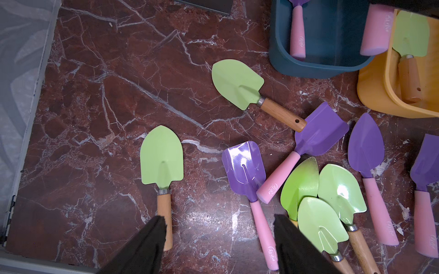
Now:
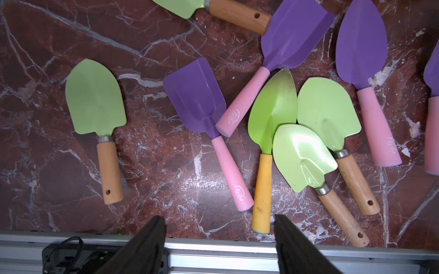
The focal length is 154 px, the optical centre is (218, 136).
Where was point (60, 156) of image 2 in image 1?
[118, 198]
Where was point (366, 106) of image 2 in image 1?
[370, 192]
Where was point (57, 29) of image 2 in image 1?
[142, 99]
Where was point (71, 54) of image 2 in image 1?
[148, 119]
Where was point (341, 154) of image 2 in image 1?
[351, 228]
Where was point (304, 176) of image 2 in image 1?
[321, 241]
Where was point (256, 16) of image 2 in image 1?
[296, 121]
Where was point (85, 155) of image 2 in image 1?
[141, 200]
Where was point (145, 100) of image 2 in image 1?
[200, 162]
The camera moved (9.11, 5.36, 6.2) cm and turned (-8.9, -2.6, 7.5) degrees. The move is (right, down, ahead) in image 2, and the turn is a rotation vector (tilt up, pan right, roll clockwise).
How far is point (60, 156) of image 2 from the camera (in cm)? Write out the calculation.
Match in image 1: (118, 198)
Lens distortion: small
Corrected for the turn = (118, 198) rotated by (8.9, 2.6, -7.5) degrees = (139, 181)
Shift in x = 139 − 60 = 79 px
Pixels from centre = 139 − 218 = -79 px
Depth = (focal length × move right − pixels from centre × move ahead) / shift = (154 × 9.11 − (-79) × 6.2) / 79 = (1402.94 − (-489.8)) / 79 = 1892.74 / 79 = 24.0 cm
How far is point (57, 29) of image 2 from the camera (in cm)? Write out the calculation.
Match in image 1: (142, 99)
Lens distortion: small, but non-square pixels can throw off triangulation
Estimated depth ≈ 21.9 cm
